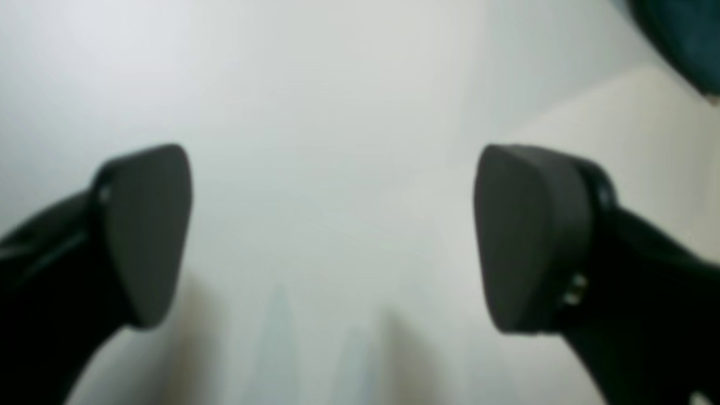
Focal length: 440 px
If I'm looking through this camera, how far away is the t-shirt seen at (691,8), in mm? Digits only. 265
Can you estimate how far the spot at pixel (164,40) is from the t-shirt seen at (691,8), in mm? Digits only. 290
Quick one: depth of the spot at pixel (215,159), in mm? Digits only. 167
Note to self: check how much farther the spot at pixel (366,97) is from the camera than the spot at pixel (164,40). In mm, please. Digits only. 31
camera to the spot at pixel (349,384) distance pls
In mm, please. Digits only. 178
